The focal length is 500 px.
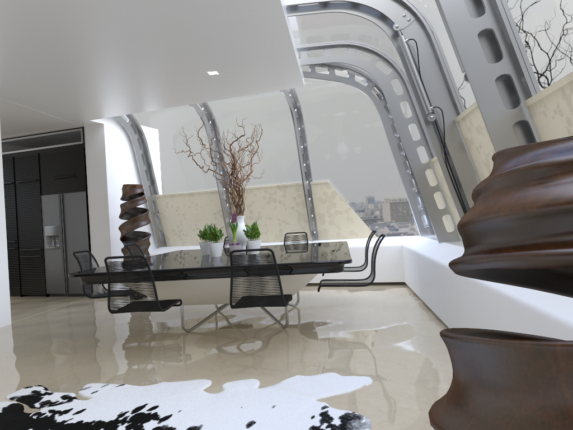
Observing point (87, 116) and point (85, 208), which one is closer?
point (87, 116)

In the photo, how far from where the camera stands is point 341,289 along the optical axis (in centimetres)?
756

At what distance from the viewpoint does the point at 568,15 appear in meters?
2.32

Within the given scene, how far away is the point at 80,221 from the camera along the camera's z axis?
335 inches

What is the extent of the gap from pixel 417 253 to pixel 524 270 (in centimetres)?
510

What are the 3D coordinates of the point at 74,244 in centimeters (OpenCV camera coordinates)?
(-366, 51, 856)

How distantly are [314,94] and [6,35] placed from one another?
14.7 feet

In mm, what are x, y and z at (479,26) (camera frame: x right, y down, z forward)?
(1166, -1136, 2994)

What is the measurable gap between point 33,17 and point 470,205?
4030 mm

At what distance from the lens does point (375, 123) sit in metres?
7.76

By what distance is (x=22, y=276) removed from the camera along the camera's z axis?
29.6ft

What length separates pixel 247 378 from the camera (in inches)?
140

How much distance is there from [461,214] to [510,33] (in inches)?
75.6

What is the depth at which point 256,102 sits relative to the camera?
8.11 m

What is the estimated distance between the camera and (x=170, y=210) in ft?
30.7

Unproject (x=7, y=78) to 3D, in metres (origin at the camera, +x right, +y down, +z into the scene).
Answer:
(-3.15, -1.55, 5.61)

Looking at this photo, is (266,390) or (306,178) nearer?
(266,390)

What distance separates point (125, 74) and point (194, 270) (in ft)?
9.20

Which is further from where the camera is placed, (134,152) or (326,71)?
(134,152)

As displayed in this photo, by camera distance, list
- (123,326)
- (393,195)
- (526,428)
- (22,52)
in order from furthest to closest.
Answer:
(393,195) > (123,326) > (22,52) > (526,428)

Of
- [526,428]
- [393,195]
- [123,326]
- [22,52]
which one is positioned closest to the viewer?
[526,428]

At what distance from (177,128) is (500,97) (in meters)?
6.74

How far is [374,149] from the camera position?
25.8ft
